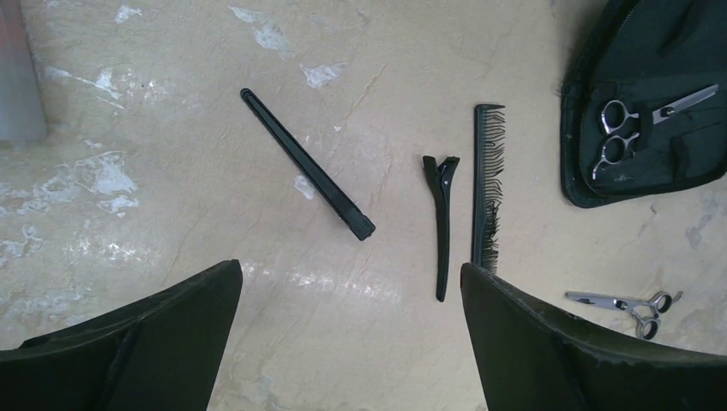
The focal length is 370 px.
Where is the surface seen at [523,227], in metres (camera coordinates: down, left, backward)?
(0.016, -0.130, -0.309)

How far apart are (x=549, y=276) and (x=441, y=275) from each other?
0.379 feet

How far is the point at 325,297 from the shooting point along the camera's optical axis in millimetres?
261

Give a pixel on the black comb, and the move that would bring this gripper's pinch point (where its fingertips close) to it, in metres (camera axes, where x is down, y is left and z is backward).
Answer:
[489, 184], offset (-0.043, -0.101, -0.138)

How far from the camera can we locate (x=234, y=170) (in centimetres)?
22.5

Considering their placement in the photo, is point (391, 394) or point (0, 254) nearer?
point (0, 254)

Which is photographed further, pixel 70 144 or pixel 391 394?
pixel 391 394

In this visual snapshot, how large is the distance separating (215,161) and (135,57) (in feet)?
0.222

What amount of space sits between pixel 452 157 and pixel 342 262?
0.109 meters

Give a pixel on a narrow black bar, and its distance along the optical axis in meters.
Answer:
(305, 163), 0.232 meters

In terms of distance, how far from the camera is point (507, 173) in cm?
29.3

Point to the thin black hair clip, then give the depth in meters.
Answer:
[442, 223], 0.275 meters

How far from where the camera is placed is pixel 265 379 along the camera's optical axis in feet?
0.848

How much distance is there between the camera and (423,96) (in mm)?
257

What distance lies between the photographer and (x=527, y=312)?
91mm

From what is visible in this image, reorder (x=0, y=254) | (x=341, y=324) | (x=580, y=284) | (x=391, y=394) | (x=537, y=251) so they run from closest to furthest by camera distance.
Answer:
(x=0, y=254) < (x=341, y=324) < (x=391, y=394) < (x=537, y=251) < (x=580, y=284)

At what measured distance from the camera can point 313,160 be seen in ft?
0.785

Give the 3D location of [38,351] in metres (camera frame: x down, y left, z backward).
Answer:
(0.024, 0.055, -0.060)

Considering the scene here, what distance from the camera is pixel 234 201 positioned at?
0.229 metres

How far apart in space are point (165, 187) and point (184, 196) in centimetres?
1.2
